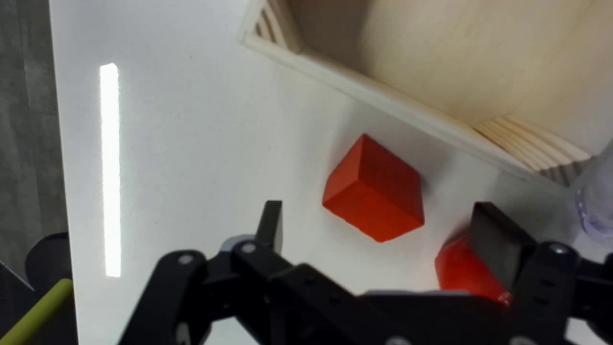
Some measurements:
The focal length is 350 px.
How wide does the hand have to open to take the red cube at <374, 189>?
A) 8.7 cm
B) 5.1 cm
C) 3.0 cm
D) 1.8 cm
B)
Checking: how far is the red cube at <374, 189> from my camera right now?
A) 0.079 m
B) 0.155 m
B)
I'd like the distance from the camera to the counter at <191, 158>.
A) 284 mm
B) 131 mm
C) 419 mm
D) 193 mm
D)
